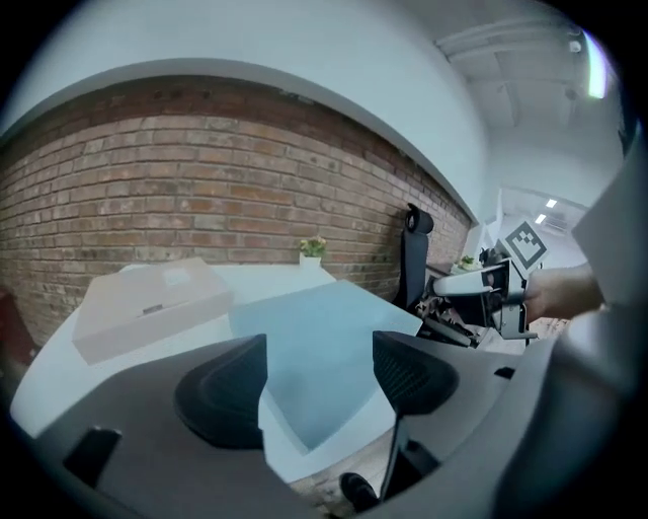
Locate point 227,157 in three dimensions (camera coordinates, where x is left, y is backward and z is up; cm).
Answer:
(31.5, -41.4, 34.8)

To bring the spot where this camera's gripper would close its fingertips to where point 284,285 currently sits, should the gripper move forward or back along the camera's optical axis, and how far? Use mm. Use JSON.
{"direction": "forward", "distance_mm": 382}

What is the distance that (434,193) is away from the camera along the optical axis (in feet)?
3.300

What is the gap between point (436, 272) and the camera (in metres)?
1.126

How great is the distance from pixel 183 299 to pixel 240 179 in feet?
1.396

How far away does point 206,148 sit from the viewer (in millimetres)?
370

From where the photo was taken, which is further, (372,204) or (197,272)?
(372,204)

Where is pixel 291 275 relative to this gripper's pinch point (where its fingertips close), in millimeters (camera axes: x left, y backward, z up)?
(118, -459, -4)

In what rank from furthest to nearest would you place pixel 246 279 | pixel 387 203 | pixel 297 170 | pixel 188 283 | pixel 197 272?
pixel 387 203, pixel 297 170, pixel 246 279, pixel 197 272, pixel 188 283

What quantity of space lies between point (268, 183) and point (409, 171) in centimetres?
85.1

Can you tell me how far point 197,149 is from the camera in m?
0.358

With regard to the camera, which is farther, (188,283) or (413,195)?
(413,195)

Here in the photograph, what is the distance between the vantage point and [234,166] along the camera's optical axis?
17.18 inches

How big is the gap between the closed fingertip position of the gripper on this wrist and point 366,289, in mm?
913

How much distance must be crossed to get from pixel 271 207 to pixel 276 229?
3.48 inches

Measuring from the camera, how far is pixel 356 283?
35.48 inches

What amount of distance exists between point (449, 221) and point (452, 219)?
9.7 cm

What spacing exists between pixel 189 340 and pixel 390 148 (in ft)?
3.581

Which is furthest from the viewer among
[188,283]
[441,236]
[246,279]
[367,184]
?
[441,236]

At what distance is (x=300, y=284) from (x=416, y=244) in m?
0.707

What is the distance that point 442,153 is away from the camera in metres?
0.700

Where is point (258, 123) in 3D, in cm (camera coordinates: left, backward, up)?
(21.8, -41.3, 48.6)

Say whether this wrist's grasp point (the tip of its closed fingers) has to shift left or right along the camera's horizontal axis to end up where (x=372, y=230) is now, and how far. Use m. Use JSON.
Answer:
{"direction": "right", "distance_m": 0.279}

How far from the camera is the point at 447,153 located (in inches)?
28.47

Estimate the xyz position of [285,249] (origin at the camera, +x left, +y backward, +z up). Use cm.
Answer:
(14.7, -62.7, 4.2)

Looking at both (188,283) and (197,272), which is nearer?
(188,283)

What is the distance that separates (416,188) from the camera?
2.897ft
